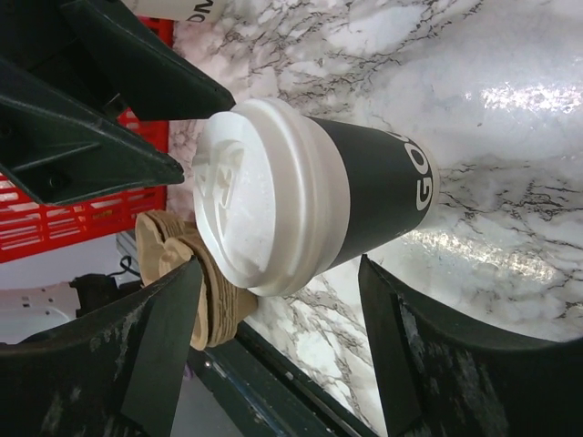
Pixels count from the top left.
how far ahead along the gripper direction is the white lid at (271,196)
1.0 centimetres
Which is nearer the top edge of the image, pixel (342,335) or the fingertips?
the fingertips
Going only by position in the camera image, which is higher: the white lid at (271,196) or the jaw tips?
the white lid at (271,196)
